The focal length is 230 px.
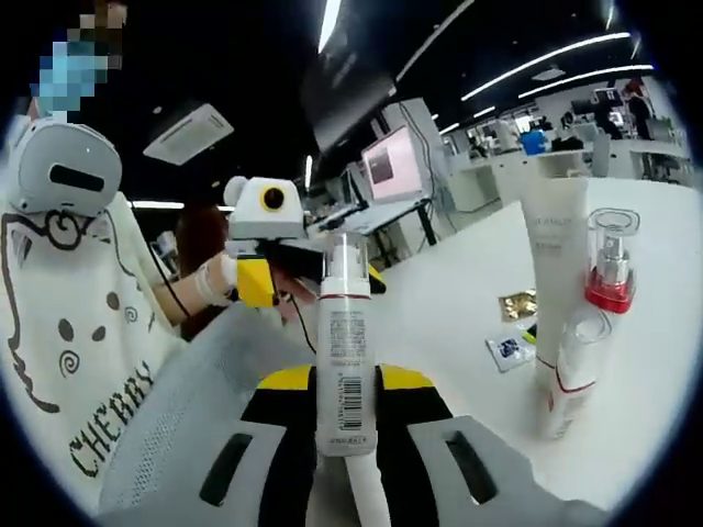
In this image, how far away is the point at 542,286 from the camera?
5.13 inches

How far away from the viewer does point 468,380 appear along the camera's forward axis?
0.684ft

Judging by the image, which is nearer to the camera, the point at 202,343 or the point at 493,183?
the point at 202,343

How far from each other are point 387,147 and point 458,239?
413 mm

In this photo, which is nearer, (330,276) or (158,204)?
(330,276)

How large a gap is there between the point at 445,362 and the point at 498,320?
0.326ft

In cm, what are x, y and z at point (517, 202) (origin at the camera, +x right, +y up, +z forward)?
(61.9, 22.6, 66.0)

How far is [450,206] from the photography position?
371.5 cm

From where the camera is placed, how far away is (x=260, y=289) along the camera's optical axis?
132 millimetres

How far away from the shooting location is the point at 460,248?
544 millimetres

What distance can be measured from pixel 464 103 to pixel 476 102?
296 mm

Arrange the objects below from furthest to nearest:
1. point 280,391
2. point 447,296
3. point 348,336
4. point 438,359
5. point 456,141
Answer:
point 456,141 > point 447,296 > point 438,359 > point 348,336 > point 280,391

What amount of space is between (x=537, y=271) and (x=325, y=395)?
166mm

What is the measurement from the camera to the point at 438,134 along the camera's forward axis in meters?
3.822

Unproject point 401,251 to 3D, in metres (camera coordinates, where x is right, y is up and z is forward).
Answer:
(0.513, 0.121, 2.188)

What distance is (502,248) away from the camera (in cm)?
43.8

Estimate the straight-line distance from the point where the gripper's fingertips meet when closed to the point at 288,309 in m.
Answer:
0.146

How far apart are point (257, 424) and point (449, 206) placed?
4265 millimetres

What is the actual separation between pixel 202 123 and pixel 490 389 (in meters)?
3.021

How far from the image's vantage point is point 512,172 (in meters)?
2.023

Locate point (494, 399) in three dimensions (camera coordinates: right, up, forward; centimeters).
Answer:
(14.6, -13.3, 16.8)

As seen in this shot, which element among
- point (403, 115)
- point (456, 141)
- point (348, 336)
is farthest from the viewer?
point (456, 141)

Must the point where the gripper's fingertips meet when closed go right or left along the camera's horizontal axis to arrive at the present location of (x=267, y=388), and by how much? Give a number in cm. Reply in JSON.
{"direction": "left", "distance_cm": 4.4}

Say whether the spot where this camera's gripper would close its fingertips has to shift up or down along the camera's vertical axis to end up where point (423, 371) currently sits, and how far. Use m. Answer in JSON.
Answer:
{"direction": "down", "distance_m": 0.077}

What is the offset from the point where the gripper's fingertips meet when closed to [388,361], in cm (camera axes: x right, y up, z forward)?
(4.5, -8.1, 17.5)

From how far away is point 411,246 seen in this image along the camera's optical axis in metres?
2.187

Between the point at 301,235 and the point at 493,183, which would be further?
the point at 493,183
